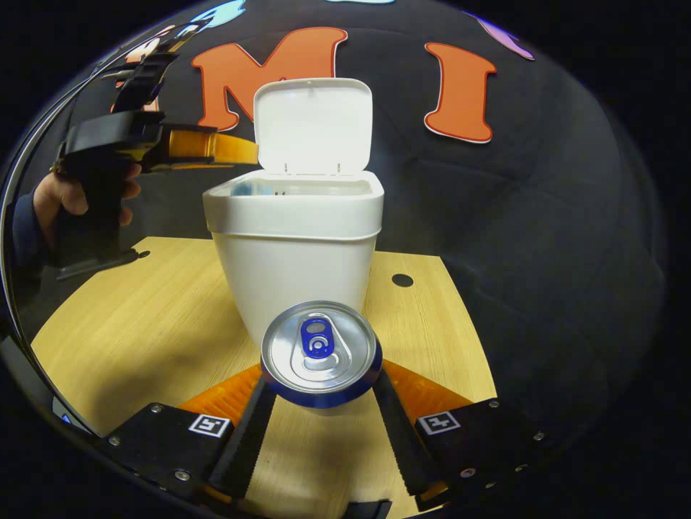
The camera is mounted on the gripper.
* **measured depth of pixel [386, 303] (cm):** 46
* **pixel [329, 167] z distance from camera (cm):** 35
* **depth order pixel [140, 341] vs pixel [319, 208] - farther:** pixel [140, 341]
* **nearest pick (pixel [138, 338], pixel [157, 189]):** pixel [138, 338]
